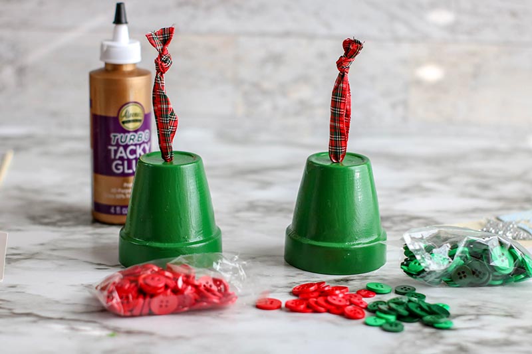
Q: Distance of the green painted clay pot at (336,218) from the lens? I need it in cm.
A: 70.2cm.
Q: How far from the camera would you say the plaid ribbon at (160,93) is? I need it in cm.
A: 70.9cm.
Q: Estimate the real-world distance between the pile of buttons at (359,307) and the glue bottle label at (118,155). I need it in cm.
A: 21.3cm.
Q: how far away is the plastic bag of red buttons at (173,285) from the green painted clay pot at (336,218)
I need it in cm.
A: 11.4cm.
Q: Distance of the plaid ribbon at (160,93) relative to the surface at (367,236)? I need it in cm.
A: 15.4cm.
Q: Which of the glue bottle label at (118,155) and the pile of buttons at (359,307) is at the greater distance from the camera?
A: The glue bottle label.
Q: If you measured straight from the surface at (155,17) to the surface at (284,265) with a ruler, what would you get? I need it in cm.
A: 39.0cm.
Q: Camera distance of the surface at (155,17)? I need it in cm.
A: 104.4cm.
